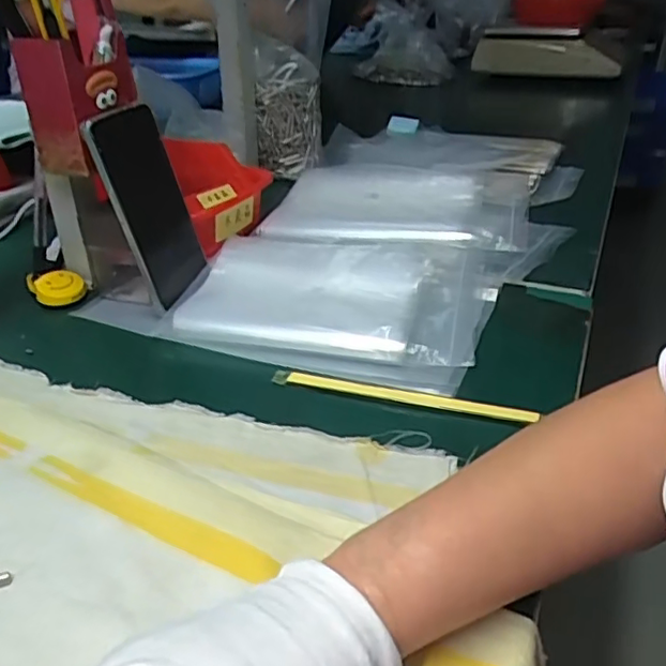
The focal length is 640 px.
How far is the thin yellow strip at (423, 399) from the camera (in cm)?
45.0
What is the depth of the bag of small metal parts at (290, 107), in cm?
82.2
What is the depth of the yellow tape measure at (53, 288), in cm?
57.9
